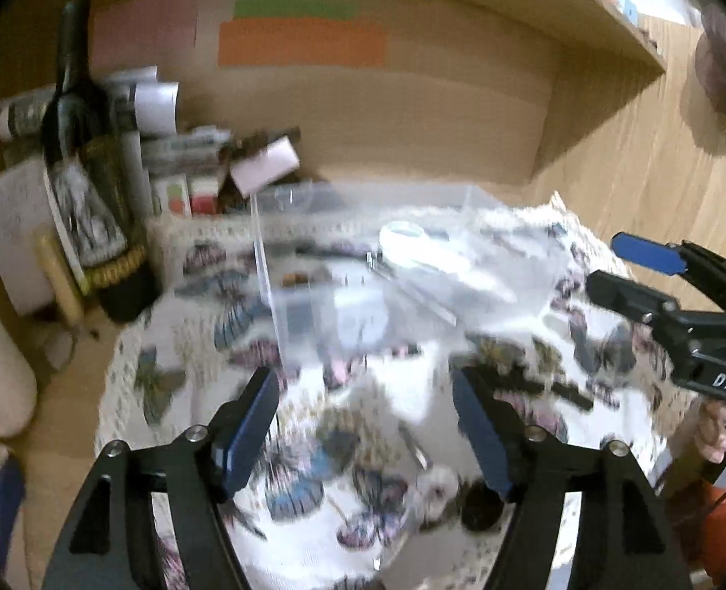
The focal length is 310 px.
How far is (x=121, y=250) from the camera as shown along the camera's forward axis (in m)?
0.191

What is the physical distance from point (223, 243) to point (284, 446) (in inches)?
8.27

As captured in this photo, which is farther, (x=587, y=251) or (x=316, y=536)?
(x=587, y=251)

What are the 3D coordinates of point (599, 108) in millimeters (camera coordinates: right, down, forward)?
(365, -288, 302)

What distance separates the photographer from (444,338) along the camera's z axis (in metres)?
0.246

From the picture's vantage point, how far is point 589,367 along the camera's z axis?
0.760 feet

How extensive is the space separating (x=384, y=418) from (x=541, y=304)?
0.648 ft

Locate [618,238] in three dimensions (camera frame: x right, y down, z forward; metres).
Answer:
(0.178, -0.039, 0.157)

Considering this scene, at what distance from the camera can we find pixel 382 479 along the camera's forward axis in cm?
15.7

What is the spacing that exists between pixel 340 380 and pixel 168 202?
0.232m

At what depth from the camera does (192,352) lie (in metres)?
0.207

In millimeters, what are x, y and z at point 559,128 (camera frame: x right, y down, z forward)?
(338, -286, 393)

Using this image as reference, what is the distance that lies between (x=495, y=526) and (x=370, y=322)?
0.155 meters

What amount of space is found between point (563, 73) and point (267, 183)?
1.697 ft

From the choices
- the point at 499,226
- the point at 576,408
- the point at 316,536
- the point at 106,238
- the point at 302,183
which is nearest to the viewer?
the point at 316,536

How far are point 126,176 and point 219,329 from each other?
15.6 cm

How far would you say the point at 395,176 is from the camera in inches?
16.99

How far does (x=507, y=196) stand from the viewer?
1.680 ft

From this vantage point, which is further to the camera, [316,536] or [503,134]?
[503,134]

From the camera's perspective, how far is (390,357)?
0.745ft

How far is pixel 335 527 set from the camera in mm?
131

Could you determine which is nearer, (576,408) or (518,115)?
(576,408)

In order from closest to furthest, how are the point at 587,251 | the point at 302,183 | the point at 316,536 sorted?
the point at 316,536
the point at 302,183
the point at 587,251
